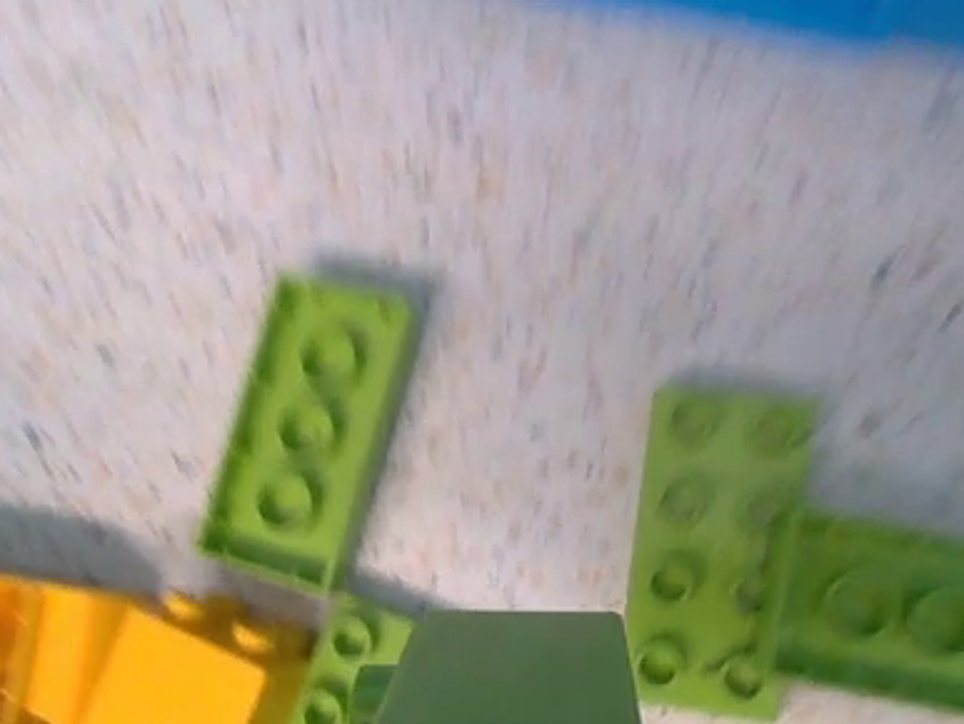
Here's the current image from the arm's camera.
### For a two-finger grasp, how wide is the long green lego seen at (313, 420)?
3.3 centimetres.

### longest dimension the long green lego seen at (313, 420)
6.4 centimetres.

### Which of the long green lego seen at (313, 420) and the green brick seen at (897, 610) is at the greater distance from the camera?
The long green lego.

